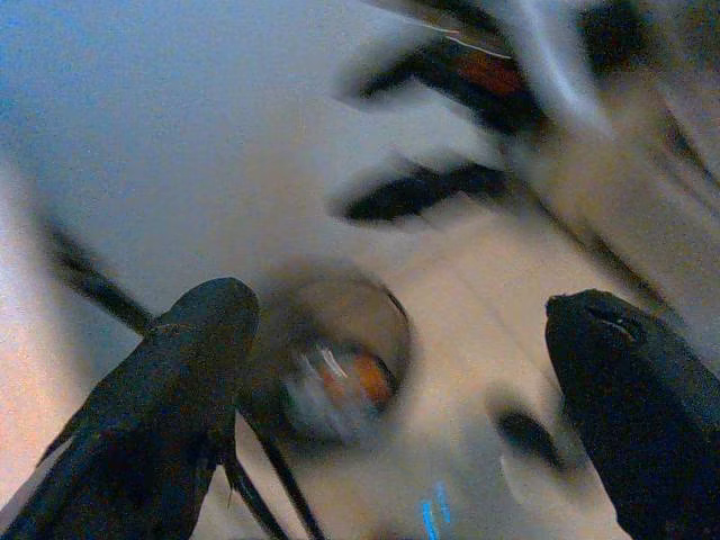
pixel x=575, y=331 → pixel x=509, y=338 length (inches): 31
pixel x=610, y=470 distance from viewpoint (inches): 3
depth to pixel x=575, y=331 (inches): 4
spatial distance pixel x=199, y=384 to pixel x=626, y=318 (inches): 3
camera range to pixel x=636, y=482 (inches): 3
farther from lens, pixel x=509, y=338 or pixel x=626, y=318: pixel x=509, y=338
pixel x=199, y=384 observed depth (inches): 3
